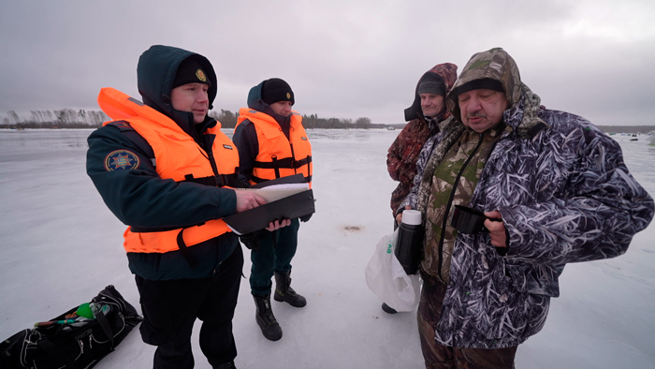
how wide the black boot located at <267, 317> is? A rough figure will do. 10 cm
Give an estimate of the distance between the second man in orange life vest located at <267, 162> and the black boot located at <267, 317>. A rough figure will do. 91 cm
Measure the black boot located at <267, 317> for me, longest side. A rough figure will do. 27 cm
10 cm wide hole, the plastic bag located at <391, 277> pass or not
Reply YES or NO. NO
